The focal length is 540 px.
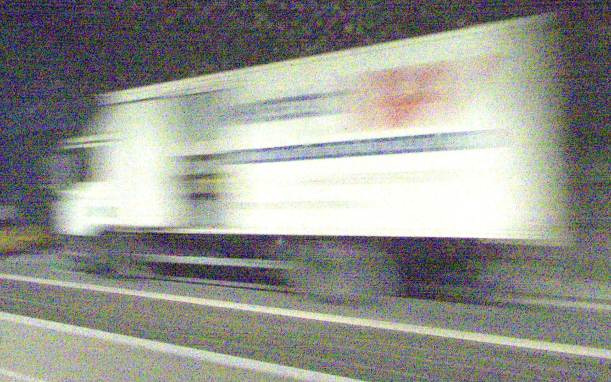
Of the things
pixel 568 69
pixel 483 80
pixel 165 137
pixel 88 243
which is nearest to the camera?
pixel 483 80

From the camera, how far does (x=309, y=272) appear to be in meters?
7.23

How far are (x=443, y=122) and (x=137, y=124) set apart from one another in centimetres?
463

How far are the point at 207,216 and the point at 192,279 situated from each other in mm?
1805

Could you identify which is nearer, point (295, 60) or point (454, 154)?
point (454, 154)

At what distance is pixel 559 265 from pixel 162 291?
616 centimetres

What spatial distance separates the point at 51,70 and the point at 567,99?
1170 cm

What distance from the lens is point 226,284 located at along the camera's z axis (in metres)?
8.66

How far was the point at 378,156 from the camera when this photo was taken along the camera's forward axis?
6570mm

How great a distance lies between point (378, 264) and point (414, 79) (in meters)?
3.27

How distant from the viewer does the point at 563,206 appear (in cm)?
898

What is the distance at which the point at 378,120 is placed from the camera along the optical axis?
6.53 meters

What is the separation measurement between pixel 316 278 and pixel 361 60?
279 cm

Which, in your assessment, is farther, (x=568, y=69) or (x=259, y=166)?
(x=568, y=69)

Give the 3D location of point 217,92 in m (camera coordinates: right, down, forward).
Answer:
(-1.28, -1.37, 7.70)

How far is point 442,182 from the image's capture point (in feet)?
20.5

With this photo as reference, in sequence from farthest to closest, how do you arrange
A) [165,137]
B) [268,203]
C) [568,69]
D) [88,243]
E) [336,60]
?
1. [88,243]
2. [568,69]
3. [165,137]
4. [268,203]
5. [336,60]

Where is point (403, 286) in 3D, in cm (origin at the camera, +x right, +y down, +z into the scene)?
(149, 141, 849)

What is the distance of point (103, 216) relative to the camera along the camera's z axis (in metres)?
9.10

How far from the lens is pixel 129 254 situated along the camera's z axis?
8.80m

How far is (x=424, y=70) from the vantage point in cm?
628

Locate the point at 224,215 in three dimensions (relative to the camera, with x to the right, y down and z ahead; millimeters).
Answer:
(-1178, 341, 7732)
